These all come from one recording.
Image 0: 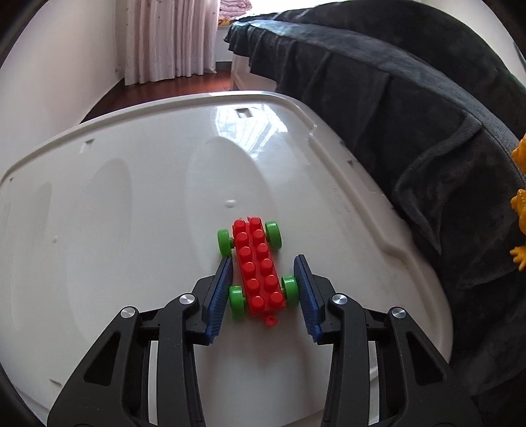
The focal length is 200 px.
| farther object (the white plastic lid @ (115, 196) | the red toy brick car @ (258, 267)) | white plastic lid |
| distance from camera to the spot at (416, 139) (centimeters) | 14.1 |
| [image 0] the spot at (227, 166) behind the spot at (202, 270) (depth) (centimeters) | 5.9 |
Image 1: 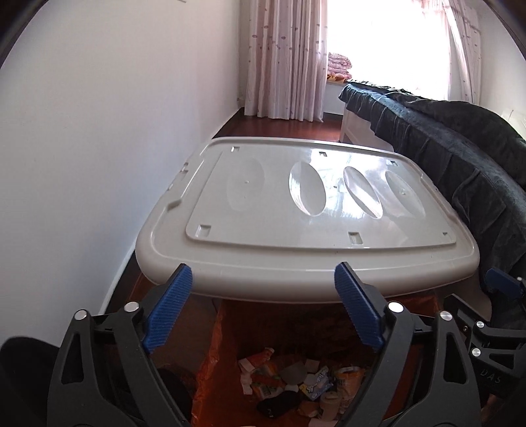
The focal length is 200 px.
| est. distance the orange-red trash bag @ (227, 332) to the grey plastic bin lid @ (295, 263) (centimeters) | 13.3 |
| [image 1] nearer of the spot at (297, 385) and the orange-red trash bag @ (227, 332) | orange-red trash bag @ (227, 332) |
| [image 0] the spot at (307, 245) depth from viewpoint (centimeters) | 14.1 |
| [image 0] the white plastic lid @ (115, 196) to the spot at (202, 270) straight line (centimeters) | 10.9 |
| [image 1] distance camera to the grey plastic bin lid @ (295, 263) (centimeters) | 24.8 |
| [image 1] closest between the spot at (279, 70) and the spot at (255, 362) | spot at (255, 362) |
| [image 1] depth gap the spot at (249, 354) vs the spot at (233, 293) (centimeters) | 14.9 |
